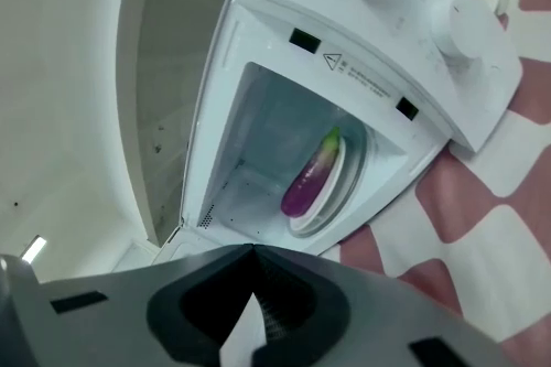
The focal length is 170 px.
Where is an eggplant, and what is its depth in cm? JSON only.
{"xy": [308, 183], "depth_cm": 26.6}
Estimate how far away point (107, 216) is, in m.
2.275
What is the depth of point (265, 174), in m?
0.482
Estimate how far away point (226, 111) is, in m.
0.152
